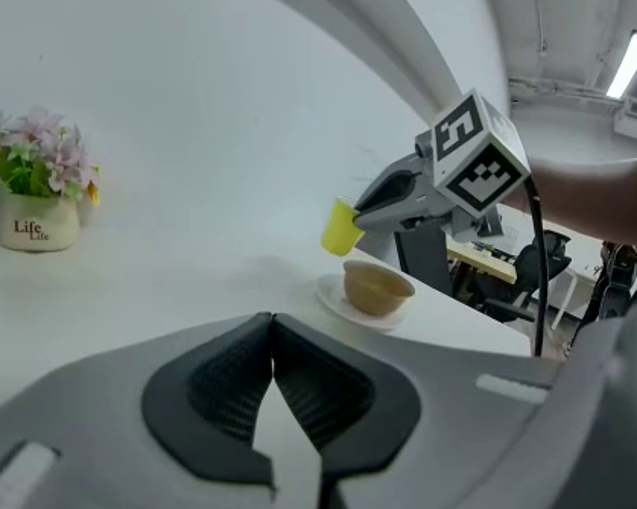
(1) Which is farther away in this picture, pixel (230, 274) or pixel (462, 224)?
Solution: My answer is pixel (230, 274).
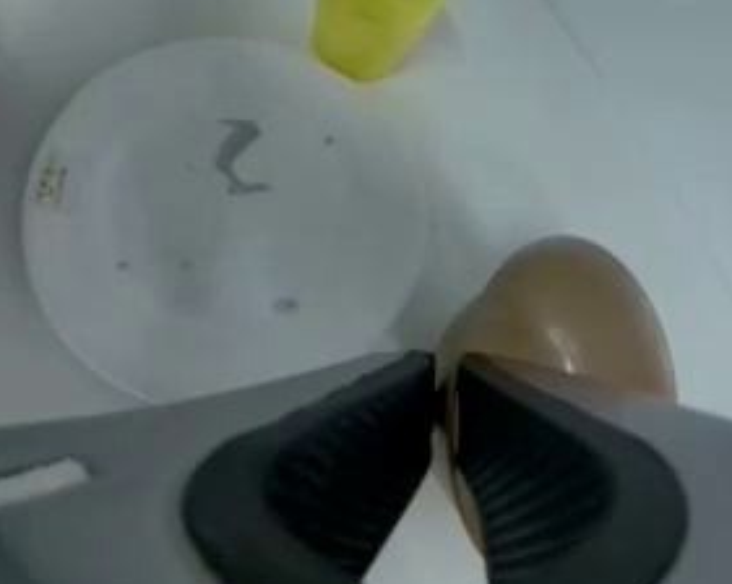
(2) Which is farther away in this picture, the white plate located at (214, 225) or pixel (673, 178)?
Solution: My answer is pixel (673, 178).
